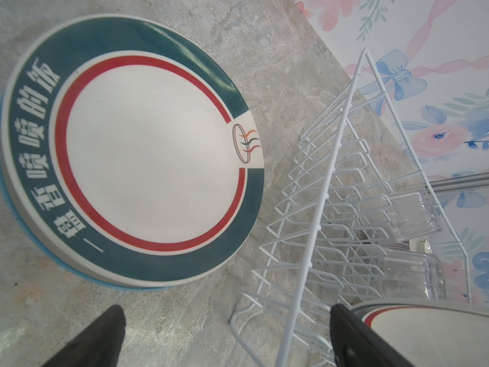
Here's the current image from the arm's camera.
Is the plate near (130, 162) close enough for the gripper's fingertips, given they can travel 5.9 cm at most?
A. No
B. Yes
A
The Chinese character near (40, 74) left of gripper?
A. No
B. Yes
B
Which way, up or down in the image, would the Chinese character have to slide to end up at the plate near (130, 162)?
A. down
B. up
A
